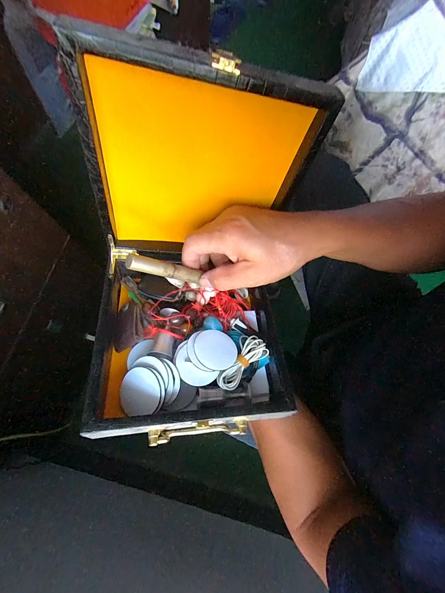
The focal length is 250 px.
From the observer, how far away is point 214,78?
0.550ft

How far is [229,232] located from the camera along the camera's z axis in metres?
0.23

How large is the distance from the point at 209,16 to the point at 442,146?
1226mm

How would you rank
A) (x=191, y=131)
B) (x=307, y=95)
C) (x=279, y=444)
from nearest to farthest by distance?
(x=307, y=95), (x=191, y=131), (x=279, y=444)

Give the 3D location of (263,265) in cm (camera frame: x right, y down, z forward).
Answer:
(3.9, -2.9, 23.3)

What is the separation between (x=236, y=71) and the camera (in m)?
0.17

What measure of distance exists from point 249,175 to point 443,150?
0.49 metres

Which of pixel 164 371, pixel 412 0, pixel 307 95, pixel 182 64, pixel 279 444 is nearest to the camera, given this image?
pixel 182 64

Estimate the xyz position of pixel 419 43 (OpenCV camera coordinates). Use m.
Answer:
(0.331, -0.427, 0.414)

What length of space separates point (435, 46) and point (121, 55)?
553 millimetres

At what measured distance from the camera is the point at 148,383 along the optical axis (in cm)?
25.0

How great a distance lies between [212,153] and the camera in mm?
233

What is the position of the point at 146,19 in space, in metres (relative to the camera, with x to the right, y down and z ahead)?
(-0.303, -1.108, 0.981)

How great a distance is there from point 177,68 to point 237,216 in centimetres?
11.1

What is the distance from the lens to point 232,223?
228mm

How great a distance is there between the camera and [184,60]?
6.28 inches

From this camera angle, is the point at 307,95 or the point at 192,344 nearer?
the point at 307,95

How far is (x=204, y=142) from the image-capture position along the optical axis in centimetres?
22.3

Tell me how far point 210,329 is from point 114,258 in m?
0.15

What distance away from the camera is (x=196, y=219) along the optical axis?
29.8 centimetres

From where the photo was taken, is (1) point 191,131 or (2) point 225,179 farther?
(2) point 225,179

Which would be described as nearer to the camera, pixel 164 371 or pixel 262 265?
pixel 262 265

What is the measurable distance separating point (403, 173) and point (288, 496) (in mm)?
641
